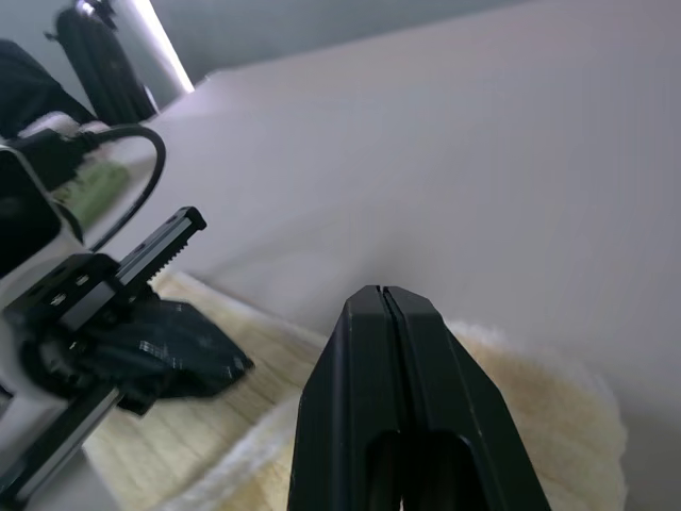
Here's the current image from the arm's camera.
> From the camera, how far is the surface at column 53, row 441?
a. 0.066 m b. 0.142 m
b. 0.142 m
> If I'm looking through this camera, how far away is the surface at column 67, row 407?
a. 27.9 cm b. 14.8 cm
b. 14.8 cm
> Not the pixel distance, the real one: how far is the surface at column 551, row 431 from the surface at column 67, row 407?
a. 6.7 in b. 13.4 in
a. 6.7 in
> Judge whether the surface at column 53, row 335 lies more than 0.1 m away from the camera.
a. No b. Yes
b. Yes
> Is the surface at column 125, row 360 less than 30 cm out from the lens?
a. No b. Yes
b. Yes
